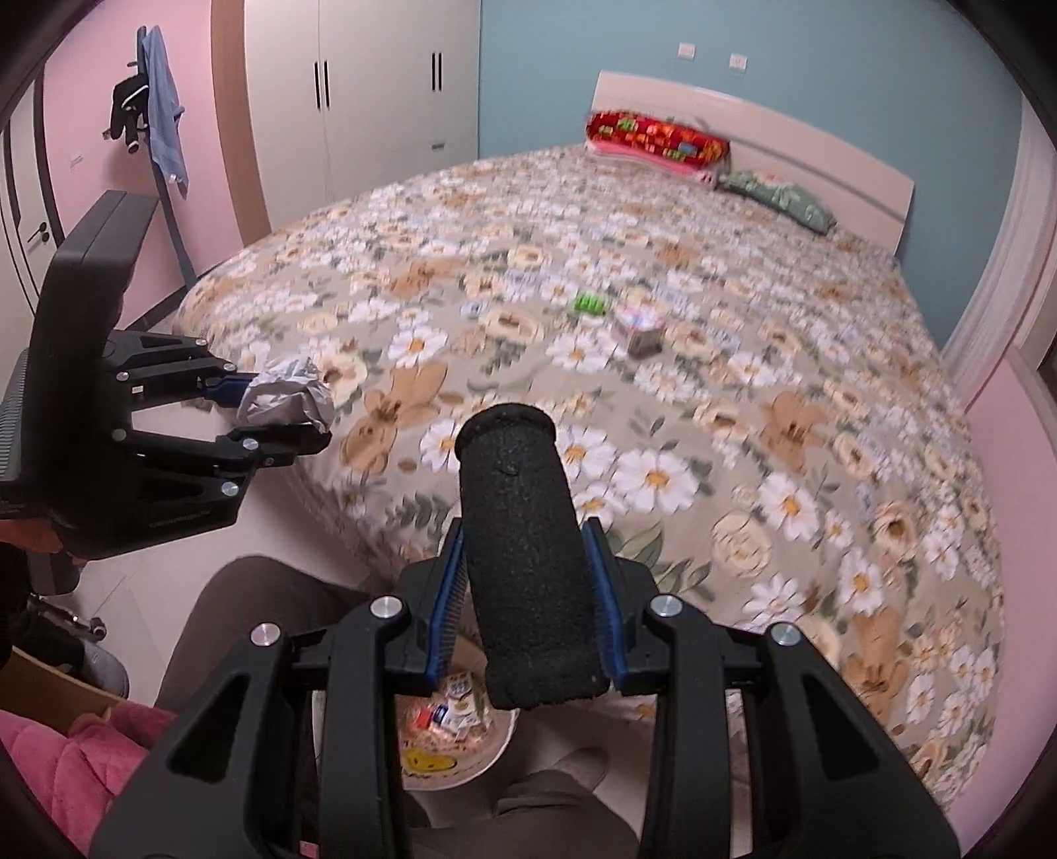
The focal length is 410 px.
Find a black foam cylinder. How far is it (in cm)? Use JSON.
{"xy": [526, 559], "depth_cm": 9.6}
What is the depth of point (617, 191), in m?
1.160
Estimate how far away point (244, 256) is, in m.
0.769
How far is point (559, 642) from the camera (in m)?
0.084
